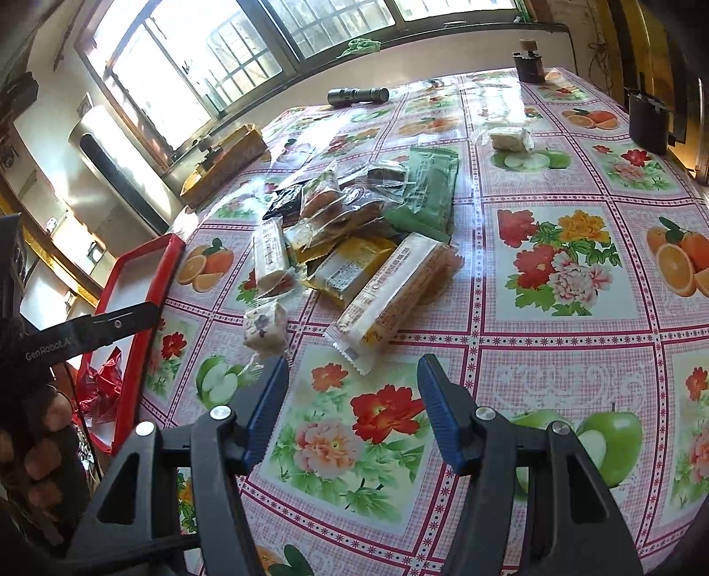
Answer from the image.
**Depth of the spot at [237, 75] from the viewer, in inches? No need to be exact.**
The depth is 47 in.

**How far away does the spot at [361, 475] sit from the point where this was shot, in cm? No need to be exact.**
About 12 cm from the camera.

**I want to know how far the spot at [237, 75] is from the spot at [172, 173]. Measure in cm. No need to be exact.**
My estimate is 93 cm.

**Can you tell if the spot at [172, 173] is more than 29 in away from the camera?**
Yes

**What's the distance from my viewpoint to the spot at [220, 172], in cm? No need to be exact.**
Its depth is about 40 cm.

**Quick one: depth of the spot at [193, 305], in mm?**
Approximately 269 mm.

